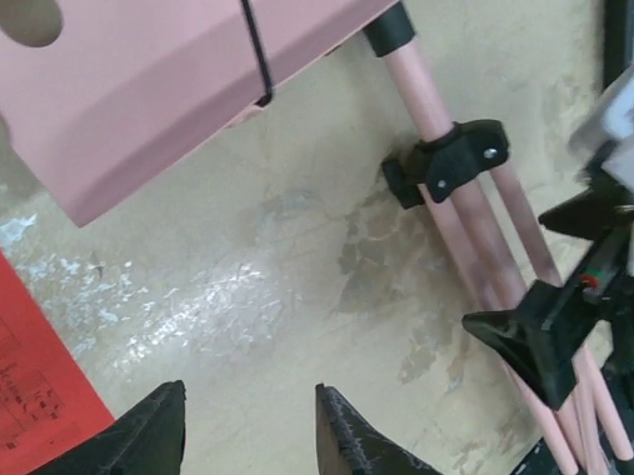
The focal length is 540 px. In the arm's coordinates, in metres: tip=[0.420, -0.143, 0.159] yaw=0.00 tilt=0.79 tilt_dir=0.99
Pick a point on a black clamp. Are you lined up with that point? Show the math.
Black clamp: pixel (447, 161)
Going straight down, the gripper lands at: (118, 300)
Error right in the picture ≈ 0.179 m
Error up in the picture ≈ 0.073 m
Picture right, in the arm's axes = (cos(yaw), sin(yaw)) = (cos(0.00), sin(0.00)) = (1.000, 0.000)
Picture up, in the arm's axes = (-sin(yaw), cos(yaw)) = (0.000, 1.000)
Move = error right × picture right + error up × picture up = 0.179 × (1.000, 0.000) + 0.073 × (0.000, 1.000) = (0.179, 0.073) m
Target = tip + move = (0.420, -0.143) + (0.179, 0.073) = (0.599, -0.070) m
Distance to move = √(0.179² + 0.073²) = 0.193 m
Lined up (within 0.02 m)? 0.193 ≥ 0.02, so no
